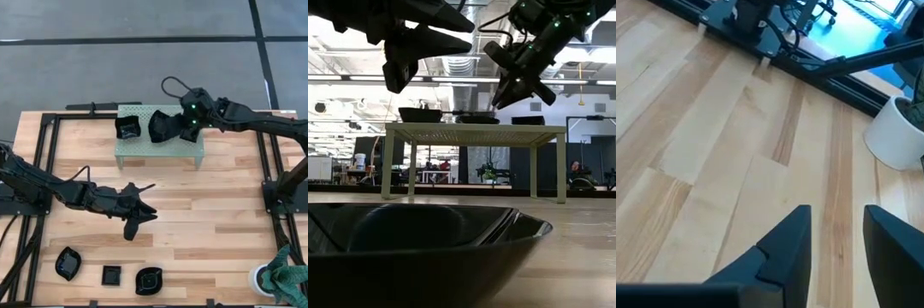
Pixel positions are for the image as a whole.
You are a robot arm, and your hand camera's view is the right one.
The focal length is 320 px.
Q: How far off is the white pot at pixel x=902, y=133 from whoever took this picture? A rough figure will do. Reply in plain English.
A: The distance between the lens and the white pot at pixel x=902, y=133 is 0.44 m.
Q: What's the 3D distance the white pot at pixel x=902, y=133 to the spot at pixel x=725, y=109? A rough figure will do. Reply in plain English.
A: The spot at pixel x=725, y=109 lies at a distance from the white pot at pixel x=902, y=133 of about 0.25 m.
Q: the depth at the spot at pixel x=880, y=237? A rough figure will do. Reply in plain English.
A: The spot at pixel x=880, y=237 has a depth from the camera of 0.08 m.
